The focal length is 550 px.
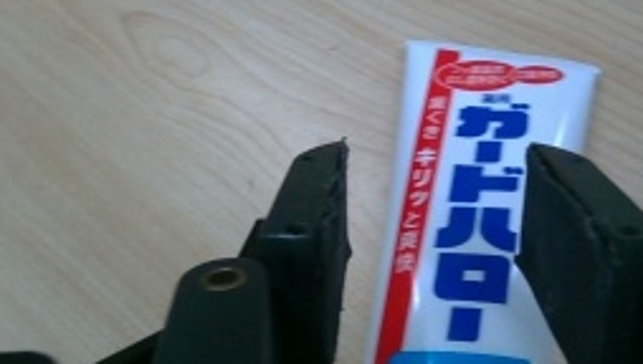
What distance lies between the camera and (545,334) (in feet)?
0.398

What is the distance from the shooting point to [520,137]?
14.8 cm

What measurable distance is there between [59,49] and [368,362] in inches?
6.73

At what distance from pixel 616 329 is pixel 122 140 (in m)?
0.171

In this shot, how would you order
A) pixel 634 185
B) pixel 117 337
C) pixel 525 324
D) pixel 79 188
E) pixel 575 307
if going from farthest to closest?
pixel 79 188 > pixel 117 337 > pixel 634 185 > pixel 525 324 > pixel 575 307

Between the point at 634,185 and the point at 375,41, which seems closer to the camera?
the point at 634,185

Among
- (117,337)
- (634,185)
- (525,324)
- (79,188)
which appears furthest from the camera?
(79,188)

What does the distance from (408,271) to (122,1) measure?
0.533 ft

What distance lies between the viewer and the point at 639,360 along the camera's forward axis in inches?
2.75

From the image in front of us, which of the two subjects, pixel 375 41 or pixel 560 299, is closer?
pixel 560 299

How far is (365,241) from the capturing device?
0.546 feet

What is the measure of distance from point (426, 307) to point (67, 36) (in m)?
0.176

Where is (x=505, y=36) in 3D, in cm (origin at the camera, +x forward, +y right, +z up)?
(18.0, 6.3, 5.0)

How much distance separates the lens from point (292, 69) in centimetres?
19.4

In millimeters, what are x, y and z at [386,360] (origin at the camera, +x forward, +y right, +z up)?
(124, 15, -40)

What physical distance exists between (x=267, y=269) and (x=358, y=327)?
0.299 ft

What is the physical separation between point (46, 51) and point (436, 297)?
0.178 m

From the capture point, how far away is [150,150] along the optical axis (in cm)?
19.5

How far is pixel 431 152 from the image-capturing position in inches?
5.81

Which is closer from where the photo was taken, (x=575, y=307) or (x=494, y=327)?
(x=575, y=307)

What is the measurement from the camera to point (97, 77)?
0.211m

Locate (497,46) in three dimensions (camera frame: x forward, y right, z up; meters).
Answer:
(0.179, 0.060, 0.046)

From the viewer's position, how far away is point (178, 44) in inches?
8.21
